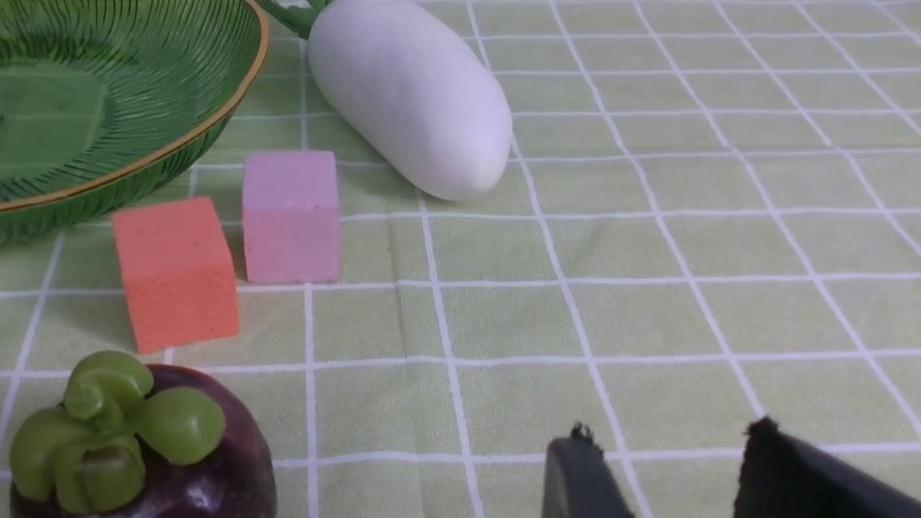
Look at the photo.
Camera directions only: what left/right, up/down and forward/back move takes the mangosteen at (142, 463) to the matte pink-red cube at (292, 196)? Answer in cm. 2.8 cm to the right, then 7.2 cm up, then 10.3 cm forward
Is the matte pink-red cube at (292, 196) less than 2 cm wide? nope
